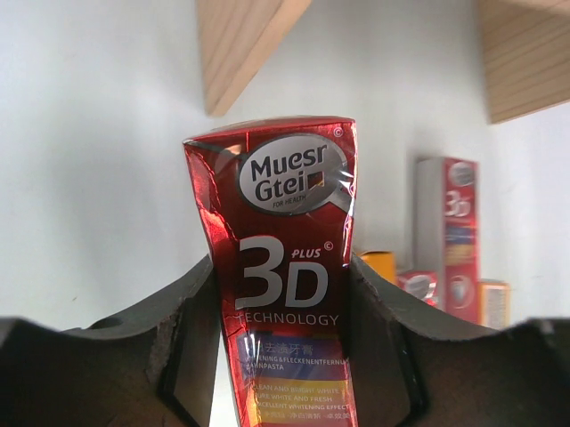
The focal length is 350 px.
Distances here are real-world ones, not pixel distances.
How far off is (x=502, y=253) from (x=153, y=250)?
44.0cm

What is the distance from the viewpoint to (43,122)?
0.255 meters

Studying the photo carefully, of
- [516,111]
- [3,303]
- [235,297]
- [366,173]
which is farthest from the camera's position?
[516,111]

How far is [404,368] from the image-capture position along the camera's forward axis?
63 mm

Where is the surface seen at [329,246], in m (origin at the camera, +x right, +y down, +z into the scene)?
(0.014, 0.010, 0.118)

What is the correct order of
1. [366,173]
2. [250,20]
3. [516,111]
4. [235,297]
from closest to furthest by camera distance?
[235,297] → [250,20] → [366,173] → [516,111]

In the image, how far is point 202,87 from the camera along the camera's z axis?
30.8 cm

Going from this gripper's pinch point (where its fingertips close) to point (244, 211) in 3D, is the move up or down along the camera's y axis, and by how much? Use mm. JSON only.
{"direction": "up", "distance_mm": 19}

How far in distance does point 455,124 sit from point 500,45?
0.403 ft

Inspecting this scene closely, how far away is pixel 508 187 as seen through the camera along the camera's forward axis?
48.0 cm

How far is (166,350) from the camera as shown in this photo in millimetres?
70

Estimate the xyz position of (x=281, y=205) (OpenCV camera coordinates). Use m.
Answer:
(-0.002, -0.004, 0.115)

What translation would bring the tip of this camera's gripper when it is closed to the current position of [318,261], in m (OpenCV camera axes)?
(0.012, -0.002, -0.029)

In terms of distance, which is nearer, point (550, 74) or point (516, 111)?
point (550, 74)

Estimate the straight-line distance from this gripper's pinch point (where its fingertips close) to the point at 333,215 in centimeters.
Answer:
4.2

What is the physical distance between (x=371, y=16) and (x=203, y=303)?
408 millimetres

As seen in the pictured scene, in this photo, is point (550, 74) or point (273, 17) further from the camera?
point (550, 74)

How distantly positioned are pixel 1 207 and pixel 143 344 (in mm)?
255

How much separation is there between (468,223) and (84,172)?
1.244ft

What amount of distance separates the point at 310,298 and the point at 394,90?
349mm

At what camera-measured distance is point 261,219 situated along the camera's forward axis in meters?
0.116

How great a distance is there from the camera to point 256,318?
5.00 inches

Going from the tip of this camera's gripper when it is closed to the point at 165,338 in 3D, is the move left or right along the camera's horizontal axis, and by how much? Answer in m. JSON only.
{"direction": "left", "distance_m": 0.023}

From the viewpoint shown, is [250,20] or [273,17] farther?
[250,20]

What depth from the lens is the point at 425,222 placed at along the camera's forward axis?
388 mm

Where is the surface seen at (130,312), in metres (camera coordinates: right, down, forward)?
(-0.038, 0.023, 0.084)

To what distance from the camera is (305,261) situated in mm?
120
